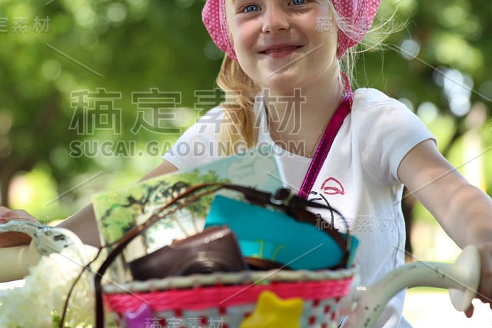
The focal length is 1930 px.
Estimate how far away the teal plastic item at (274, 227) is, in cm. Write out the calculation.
Edges: (206, 219), (343, 257)
True size: about 13.0 cm
Size in pixels = sqrt((343 - 206)^2 + (257 - 219)^2) = 142 px
Distance = focal length * true size / size in pixels = 1930 * 13.0 / 142 = 176.7 cm
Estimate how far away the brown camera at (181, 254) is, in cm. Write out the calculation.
Edges: (128, 263), (242, 253)
True size: about 10.1 cm
Size in pixels = sqrt((242 - 128)^2 + (263 - 253)^2) = 114 px
Distance = focal length * true size / size in pixels = 1930 * 10.1 / 114 = 171.0 cm
